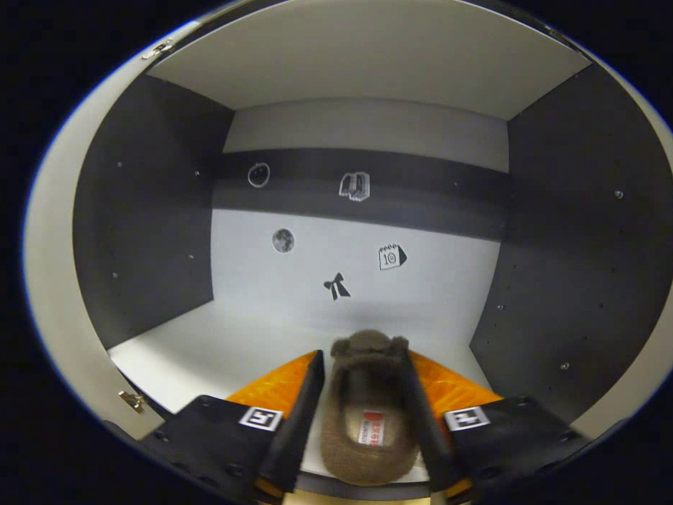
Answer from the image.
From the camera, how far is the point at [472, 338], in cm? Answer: 30.7 centimetres.
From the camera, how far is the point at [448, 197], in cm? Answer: 28.3 centimetres.
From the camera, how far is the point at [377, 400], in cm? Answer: 12.0 centimetres.
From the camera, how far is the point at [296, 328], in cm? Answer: 36.9 centimetres.
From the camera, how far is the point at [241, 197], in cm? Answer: 35.6 centimetres.
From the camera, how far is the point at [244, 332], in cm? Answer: 33.1 centimetres.
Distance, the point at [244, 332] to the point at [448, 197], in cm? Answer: 39.0 centimetres.
